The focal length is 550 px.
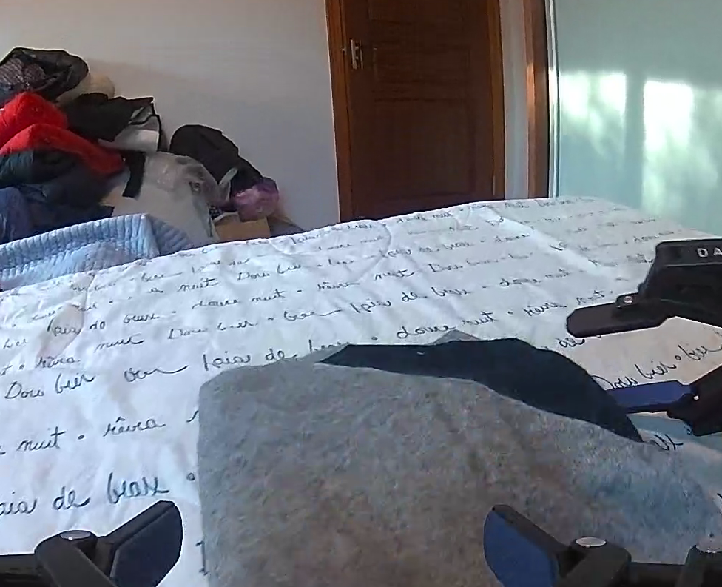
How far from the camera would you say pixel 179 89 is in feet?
7.442

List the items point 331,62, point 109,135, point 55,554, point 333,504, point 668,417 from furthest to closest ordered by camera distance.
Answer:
1. point 331,62
2. point 109,135
3. point 668,417
4. point 333,504
5. point 55,554

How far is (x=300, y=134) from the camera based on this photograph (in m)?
2.527

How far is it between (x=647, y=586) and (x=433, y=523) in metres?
0.130

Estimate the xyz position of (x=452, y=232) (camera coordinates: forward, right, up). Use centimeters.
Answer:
(72.3, 12.0, 8.2)

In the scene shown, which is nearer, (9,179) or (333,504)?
(333,504)

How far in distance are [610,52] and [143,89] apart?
6.164 ft

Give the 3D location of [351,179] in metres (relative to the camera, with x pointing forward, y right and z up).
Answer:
(2.628, -0.045, 0.552)

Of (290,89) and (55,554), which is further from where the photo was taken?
(290,89)

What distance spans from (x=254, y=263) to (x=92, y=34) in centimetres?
209.2

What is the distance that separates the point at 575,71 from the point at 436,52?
1280 mm

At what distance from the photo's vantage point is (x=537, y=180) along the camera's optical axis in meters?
1.688

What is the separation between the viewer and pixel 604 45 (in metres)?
1.297

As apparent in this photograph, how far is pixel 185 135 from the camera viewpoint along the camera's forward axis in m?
2.244

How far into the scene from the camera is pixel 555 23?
146.8 centimetres

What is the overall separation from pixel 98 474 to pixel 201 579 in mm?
112

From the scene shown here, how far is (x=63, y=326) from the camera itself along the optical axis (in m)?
0.493

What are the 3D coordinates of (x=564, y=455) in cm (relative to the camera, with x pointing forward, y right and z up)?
(22.2, 9.0, -6.8)

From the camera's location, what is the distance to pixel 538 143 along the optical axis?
164.7 centimetres

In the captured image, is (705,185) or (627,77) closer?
(705,185)

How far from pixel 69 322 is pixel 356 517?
16.80 inches

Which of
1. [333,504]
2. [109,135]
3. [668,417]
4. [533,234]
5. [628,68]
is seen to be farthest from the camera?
[109,135]

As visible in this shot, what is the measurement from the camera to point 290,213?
261.9 cm
